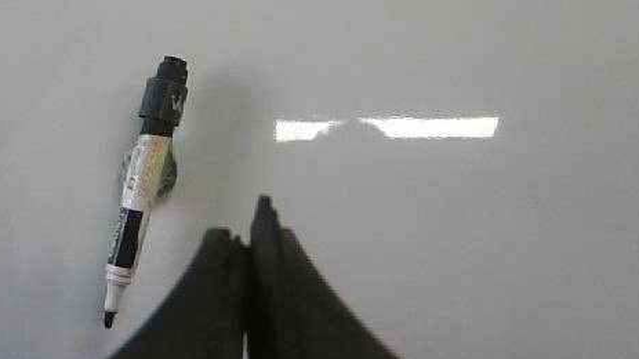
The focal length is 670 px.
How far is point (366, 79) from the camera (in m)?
0.375
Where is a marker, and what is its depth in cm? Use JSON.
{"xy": [163, 98], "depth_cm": 34.2}
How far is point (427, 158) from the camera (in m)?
0.371
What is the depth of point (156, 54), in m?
0.373
